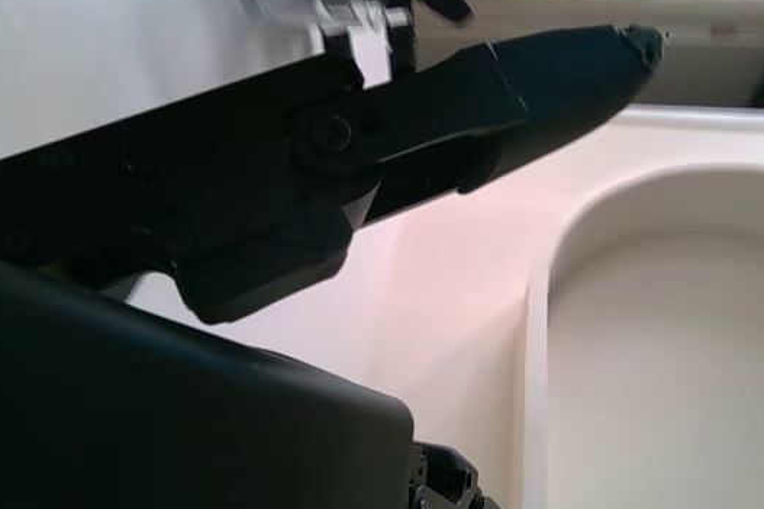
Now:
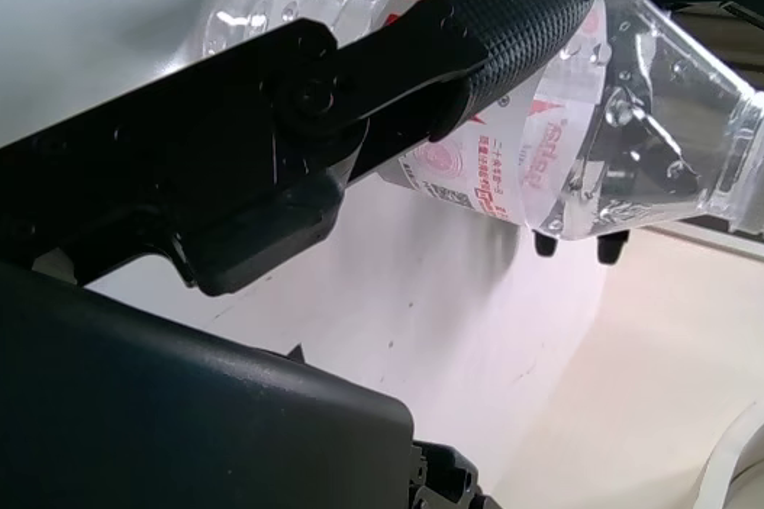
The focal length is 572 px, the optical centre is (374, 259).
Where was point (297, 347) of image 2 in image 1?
hidden
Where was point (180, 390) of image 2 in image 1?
on the gripper
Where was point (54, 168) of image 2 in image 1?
on the gripper
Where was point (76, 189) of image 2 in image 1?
on the gripper
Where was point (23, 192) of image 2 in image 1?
on the gripper
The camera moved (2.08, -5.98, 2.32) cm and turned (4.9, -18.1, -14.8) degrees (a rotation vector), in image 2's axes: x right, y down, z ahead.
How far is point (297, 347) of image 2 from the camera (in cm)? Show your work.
Same point in image 1: hidden, so can't triangulate
Depth by eye: about 29.9 cm
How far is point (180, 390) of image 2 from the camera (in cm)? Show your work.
Same point in image 1: it moves with the camera, so can't triangulate
Depth by eye: about 6.0 cm
